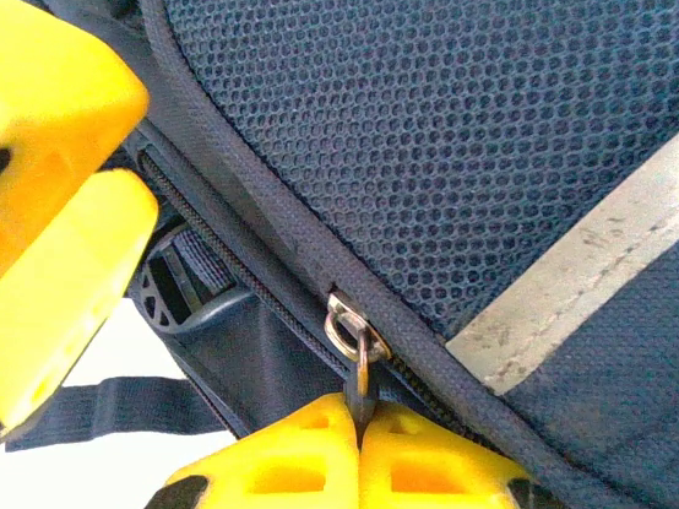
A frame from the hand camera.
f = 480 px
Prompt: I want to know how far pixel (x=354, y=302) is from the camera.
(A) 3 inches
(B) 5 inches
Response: A

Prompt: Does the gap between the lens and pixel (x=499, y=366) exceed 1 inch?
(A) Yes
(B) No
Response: A

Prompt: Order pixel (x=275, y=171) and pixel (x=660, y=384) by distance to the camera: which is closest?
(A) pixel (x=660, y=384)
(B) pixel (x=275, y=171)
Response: A

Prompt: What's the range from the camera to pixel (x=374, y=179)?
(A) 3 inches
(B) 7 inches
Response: A

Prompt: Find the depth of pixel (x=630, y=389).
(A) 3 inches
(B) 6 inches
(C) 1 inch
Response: A

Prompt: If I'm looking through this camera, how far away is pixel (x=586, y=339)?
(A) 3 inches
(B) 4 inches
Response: A

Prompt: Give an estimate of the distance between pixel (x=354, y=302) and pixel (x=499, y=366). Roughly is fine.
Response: 1 inch.

